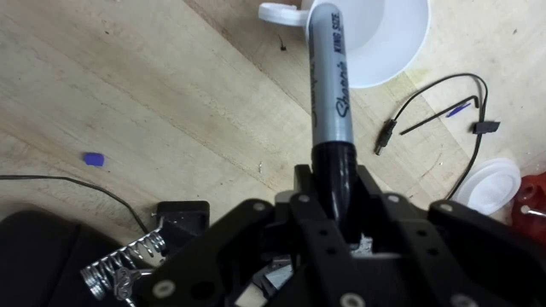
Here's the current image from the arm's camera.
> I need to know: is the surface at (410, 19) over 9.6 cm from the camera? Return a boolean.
True
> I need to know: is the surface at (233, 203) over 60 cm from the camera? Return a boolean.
False
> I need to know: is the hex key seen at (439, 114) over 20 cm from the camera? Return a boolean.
True
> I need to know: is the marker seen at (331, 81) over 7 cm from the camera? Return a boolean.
True
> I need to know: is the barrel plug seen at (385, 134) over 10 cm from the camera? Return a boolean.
True
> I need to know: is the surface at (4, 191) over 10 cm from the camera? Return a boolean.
True
